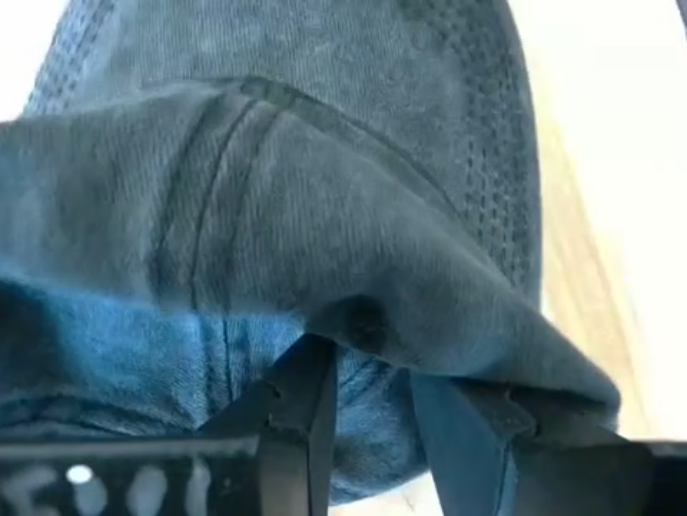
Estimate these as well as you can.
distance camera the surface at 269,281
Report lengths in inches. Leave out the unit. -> 3.3
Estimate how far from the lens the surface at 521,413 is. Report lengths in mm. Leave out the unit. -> 66
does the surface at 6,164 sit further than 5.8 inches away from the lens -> No
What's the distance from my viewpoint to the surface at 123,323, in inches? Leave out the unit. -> 4.0
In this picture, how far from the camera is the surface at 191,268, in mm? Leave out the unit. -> 84
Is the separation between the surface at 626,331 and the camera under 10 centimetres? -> No
